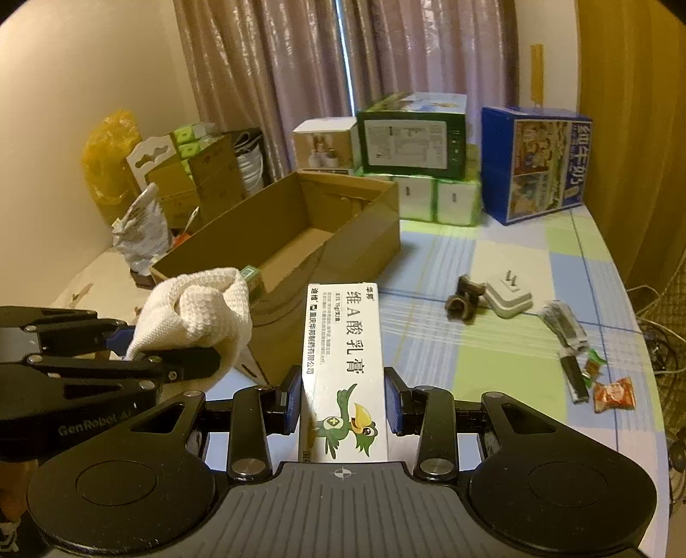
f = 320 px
**Question:** What is the true 3D distance from pixel (381,215) to pixel (248,28)?
[a] 425.1 cm [b] 260.6 cm [c] 159.7 cm
**Answer:** c

**Question:** Can you tell me whether pixel (483,224) or pixel (381,215) is closer to the camera?
[a] pixel (381,215) [b] pixel (483,224)
**Answer:** a

**Question:** the camera and pixel (248,28) less than 74 cm apart?
[a] Yes [b] No
**Answer:** b

**Question:** Is pixel (287,213) more remote from the camera than pixel (208,58)?
[a] Yes [b] No
**Answer:** b

**Question:** What depth would a depth sensor at the camera report for pixel (481,65)?
[a] 109.9 cm [b] 72.8 cm
**Answer:** a

